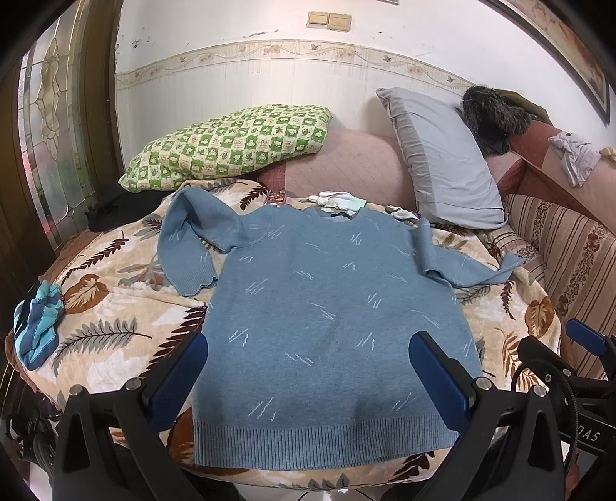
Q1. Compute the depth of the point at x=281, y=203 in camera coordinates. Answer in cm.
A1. Estimated at 68.2 centimeters.

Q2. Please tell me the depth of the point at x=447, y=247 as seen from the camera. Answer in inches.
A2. The point at x=447, y=247 sits about 23.8 inches away.

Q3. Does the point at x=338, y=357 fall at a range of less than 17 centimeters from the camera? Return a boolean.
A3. False

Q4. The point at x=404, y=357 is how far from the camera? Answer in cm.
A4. Maybe 33.5 centimeters.

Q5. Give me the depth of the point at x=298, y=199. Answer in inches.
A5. Looks like 29.5 inches.

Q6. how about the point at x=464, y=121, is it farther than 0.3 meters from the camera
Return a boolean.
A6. True

